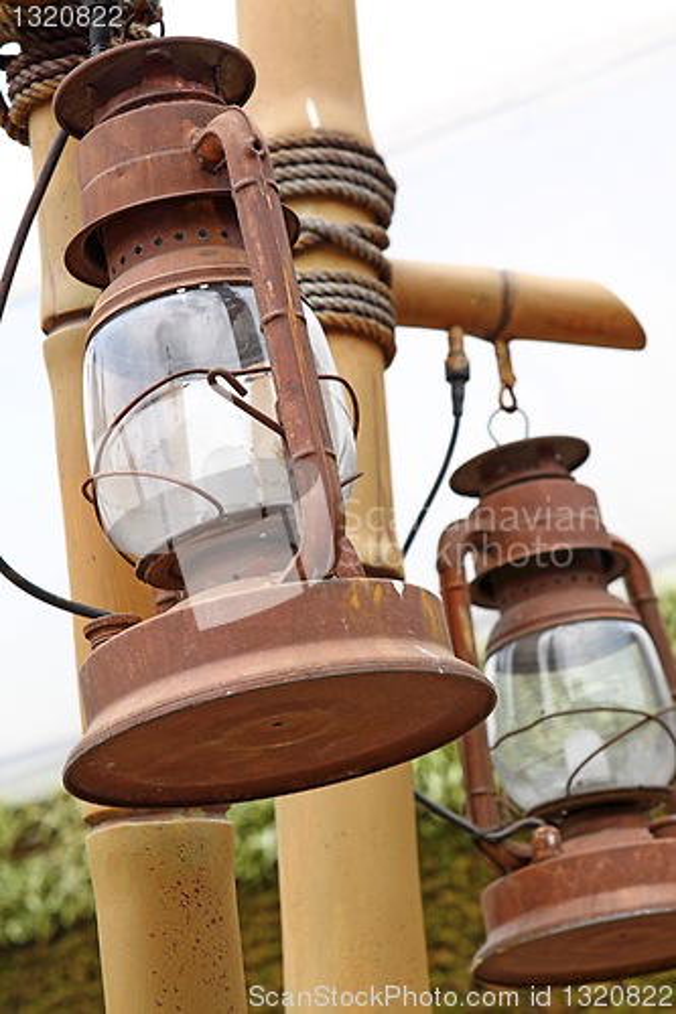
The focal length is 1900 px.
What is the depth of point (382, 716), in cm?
63.3
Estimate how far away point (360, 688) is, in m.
0.606
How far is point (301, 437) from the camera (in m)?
0.600
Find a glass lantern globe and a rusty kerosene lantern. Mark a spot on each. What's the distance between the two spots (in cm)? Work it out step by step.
Glass lantern globe: pixel (193, 426), depth ≈ 66.3 cm
Rusty kerosene lantern: pixel (226, 471), depth ≈ 66.1 cm
Offset in the image plane ≈ 1.9 cm
Depth offset = 66.3 - 66.1 = 0.2 cm
Distance = √(offset in the image plane² + depth offset²) = √(1.9² + 0.2²) = 1.9 cm
